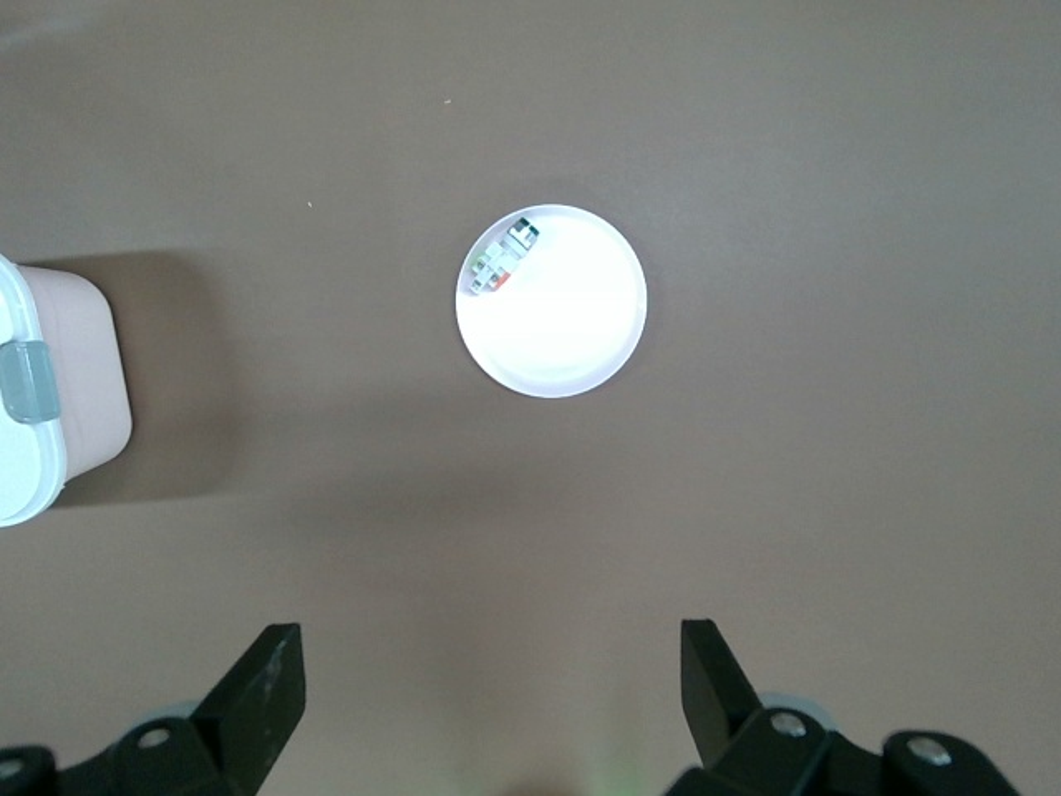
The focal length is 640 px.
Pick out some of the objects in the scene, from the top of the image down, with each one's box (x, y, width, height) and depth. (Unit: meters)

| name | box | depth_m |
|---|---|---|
| white round plate | [456, 206, 191, 192] | 0.631 |
| small clear plastic connector | [471, 217, 68, 77] | 0.598 |
| white plastic container | [0, 255, 131, 272] | 0.548 |

